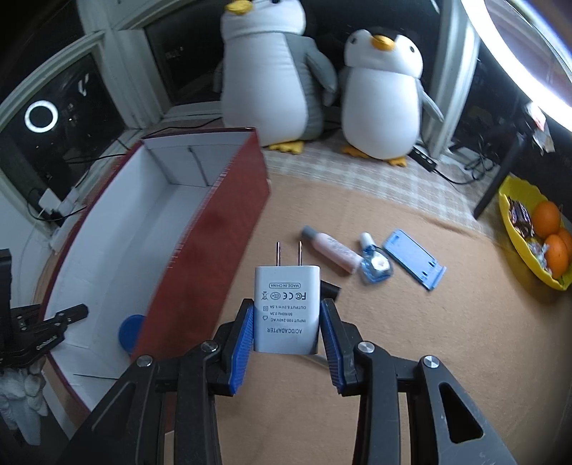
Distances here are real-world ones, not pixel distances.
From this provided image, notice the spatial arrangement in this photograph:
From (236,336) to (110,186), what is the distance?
273 millimetres

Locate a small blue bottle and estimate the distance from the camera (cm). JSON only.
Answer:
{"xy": [374, 263], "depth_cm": 21.3}

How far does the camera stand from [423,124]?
0.30m

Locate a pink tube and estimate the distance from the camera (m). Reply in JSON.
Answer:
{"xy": [333, 249], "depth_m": 0.223}

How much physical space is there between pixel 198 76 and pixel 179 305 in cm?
65.4

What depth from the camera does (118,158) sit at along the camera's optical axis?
0.42 m

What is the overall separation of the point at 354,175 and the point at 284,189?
0.349ft

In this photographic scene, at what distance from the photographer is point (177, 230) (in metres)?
0.28

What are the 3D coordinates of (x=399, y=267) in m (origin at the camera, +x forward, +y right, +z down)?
(0.225, 0.127, 0.022)

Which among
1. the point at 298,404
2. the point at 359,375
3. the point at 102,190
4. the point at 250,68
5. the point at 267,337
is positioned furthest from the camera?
the point at 250,68

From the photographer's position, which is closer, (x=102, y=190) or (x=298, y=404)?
(x=298, y=404)

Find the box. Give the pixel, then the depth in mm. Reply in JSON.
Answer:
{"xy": [200, 229], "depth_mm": 157}

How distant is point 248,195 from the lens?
22.6 centimetres

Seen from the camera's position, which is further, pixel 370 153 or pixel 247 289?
pixel 370 153

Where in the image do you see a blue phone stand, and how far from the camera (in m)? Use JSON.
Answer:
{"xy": [415, 258], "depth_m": 0.223}

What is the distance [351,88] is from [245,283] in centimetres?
29.0

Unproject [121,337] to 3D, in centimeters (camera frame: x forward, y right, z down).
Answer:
(18.3, -18.8, 10.2)

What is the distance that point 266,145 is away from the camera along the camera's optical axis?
0.34 metres

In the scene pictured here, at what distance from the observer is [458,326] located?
7.14 inches

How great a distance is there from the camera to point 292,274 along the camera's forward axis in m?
0.11

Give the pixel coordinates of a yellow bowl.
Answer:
(515, 236)

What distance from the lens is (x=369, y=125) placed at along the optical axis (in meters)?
0.26
